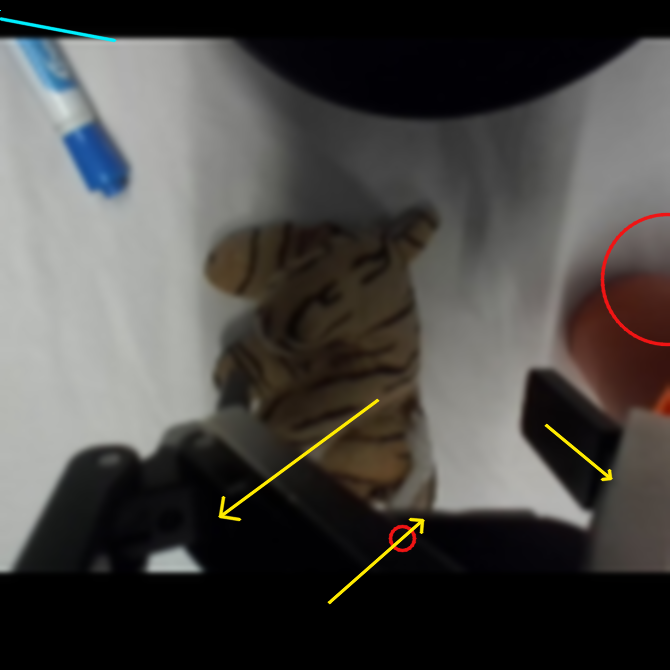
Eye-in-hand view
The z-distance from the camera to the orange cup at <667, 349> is 18 centimeters.
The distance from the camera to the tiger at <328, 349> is 21 centimeters.
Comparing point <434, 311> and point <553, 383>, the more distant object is point <434, 311>.
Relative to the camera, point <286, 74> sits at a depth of 15 centimeters.
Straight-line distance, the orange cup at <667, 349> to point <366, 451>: 11 centimeters.
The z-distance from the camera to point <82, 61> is 20 centimeters.
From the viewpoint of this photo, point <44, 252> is 23 centimeters away.
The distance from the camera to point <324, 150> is 22 centimeters.
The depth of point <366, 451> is 20 centimeters.
